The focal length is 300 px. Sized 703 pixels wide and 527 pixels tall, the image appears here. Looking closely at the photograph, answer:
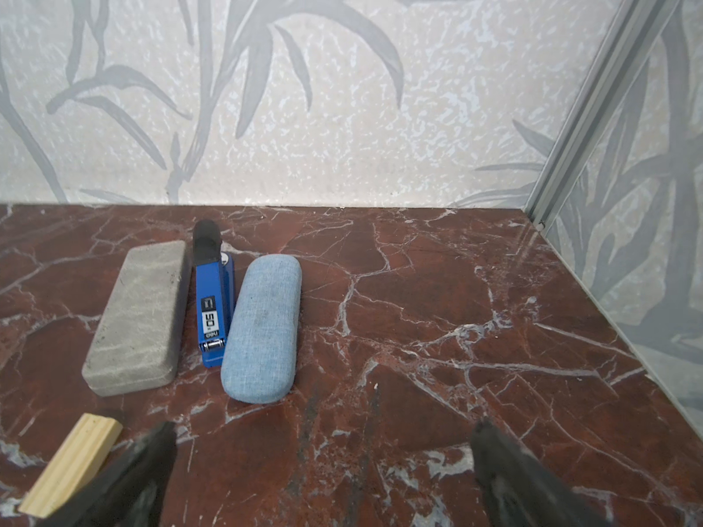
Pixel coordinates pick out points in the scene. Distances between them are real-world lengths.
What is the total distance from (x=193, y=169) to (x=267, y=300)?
31.2cm

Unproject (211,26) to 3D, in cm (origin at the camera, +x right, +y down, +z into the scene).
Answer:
(-17.6, -27.7, 35.6)

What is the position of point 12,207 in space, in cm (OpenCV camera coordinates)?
(-56.0, -8.8, 43.2)

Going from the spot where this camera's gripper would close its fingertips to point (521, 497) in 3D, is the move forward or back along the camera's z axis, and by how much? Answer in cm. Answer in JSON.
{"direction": "back", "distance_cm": 1.8}

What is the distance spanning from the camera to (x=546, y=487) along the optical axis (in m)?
0.071

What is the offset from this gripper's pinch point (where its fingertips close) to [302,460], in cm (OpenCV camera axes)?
(-2.6, 8.8, 12.7)

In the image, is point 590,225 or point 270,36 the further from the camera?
point 590,225

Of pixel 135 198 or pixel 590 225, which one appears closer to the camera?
pixel 590 225

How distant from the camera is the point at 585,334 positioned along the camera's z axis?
32.5cm

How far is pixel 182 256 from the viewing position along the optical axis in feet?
1.052

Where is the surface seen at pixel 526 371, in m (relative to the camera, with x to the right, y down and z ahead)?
(0.158, 0.093, 0.291)

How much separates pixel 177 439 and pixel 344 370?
14.5 cm

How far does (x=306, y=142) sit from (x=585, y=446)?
44.0 centimetres

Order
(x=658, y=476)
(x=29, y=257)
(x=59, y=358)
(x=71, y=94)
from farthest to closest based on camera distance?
(x=71, y=94) → (x=29, y=257) → (x=59, y=358) → (x=658, y=476)

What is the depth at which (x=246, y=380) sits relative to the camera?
0.743 feet

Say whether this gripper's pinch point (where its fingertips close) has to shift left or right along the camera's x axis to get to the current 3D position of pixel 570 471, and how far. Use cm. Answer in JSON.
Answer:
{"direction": "right", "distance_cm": 17.0}

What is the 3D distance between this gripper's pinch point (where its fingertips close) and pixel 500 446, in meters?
0.052

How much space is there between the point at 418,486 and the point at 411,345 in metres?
0.111

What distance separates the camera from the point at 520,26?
0.385 m

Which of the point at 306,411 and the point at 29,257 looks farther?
the point at 29,257

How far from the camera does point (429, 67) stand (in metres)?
0.402

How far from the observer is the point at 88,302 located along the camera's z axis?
1.011 ft

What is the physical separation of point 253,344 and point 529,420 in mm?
235

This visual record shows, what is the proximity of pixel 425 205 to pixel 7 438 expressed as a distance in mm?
552

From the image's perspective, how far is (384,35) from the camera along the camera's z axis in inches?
14.88

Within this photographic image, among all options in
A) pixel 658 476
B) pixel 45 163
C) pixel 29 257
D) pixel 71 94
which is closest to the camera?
pixel 658 476

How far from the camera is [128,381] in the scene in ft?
0.755
